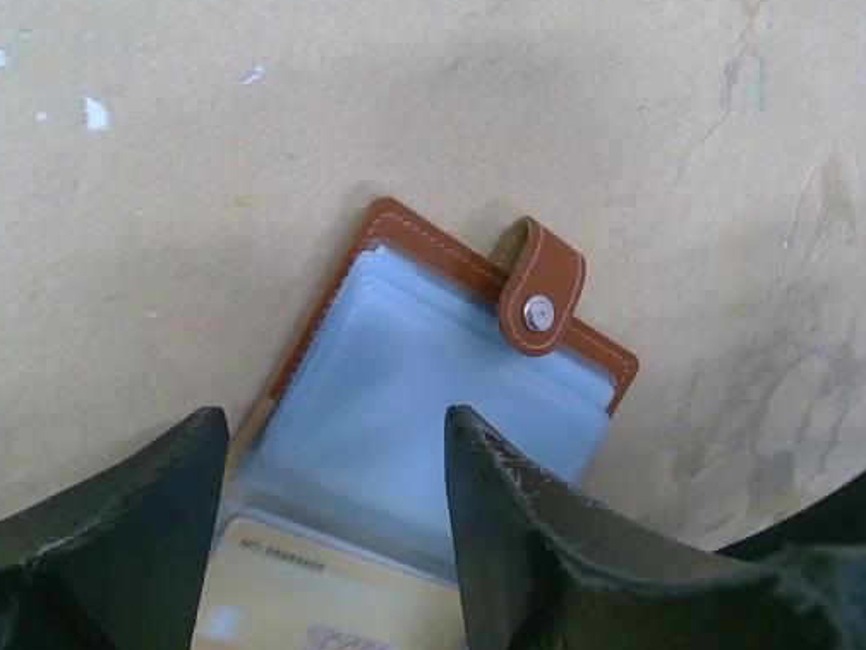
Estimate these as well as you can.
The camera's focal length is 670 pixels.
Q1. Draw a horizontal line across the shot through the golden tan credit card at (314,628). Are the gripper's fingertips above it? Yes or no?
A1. Yes

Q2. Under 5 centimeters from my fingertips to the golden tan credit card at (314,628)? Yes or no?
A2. No

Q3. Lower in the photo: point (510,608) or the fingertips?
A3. Point (510,608)

